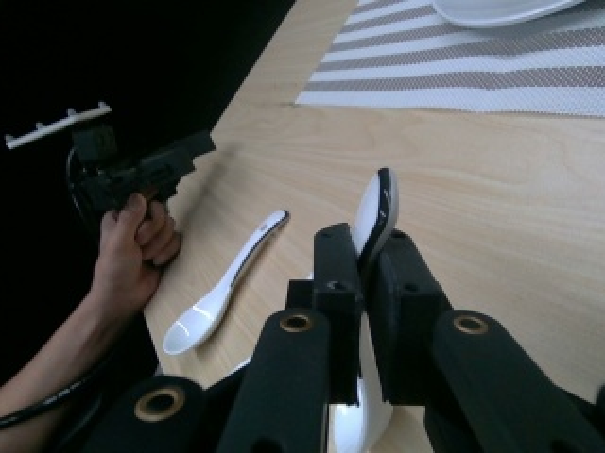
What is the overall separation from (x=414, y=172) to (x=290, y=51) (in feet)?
1.046

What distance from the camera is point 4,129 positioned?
3.037ft

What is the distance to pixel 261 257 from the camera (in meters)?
0.314

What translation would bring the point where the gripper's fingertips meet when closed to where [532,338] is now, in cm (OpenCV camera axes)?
(7.1, 3.5, 3.5)

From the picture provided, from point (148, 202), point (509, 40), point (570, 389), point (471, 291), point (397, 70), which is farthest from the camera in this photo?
point (148, 202)

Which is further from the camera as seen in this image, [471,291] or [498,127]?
[498,127]

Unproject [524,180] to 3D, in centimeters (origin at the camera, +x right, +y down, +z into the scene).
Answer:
(9.9, -2.1, 17.8)

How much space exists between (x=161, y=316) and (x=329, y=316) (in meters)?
0.360

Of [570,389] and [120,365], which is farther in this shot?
[120,365]

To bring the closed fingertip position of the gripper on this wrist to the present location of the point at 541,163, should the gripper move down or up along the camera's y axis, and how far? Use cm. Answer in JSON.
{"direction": "up", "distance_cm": 3.4}

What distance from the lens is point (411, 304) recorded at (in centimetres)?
7.2

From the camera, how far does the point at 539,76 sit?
197 mm

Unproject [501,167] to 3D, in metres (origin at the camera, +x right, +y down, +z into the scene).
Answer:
(0.094, -0.028, 0.190)

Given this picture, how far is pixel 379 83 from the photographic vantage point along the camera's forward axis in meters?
0.305

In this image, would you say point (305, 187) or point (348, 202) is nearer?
point (348, 202)

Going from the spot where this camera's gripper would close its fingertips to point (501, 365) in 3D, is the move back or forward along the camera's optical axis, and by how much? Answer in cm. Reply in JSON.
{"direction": "back", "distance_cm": 5.5}

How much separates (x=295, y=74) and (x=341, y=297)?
403mm

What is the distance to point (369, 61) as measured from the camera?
0.334 m

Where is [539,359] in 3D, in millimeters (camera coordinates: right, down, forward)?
(84, 47, 142)

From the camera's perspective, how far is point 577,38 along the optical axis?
19.0 centimetres

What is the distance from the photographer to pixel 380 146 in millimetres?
268

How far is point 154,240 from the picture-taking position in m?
0.418

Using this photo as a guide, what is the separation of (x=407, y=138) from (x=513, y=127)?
68 mm

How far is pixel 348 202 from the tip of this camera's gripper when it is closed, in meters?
0.156

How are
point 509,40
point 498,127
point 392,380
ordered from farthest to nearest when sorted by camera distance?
point 509,40, point 498,127, point 392,380

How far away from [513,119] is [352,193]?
0.104 m

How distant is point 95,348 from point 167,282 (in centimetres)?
9.4
